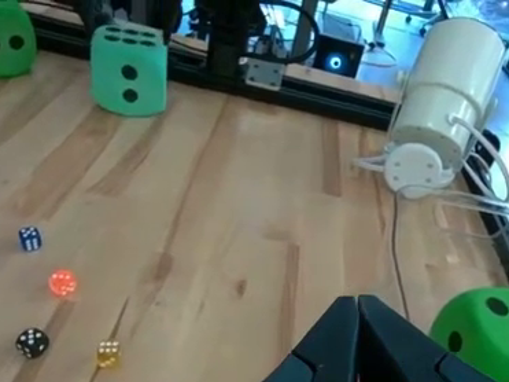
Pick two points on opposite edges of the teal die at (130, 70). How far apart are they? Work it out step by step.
Real span ~ 7.9 cm
Opposite edges: (92, 70), (165, 70)
Span in the image = 165 - 92 = 73 px
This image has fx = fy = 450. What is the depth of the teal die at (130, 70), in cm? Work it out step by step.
Distance = focal length * real span / span in the image = 450 * 7.9 / 73 = 48.7 cm
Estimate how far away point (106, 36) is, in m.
0.487
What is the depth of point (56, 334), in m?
0.305
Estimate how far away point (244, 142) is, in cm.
55.8
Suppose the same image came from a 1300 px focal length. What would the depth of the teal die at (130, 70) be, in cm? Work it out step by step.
Distance = focal length * real span / span in the image = 1300 * 7.9 / 73 = 140.7 cm
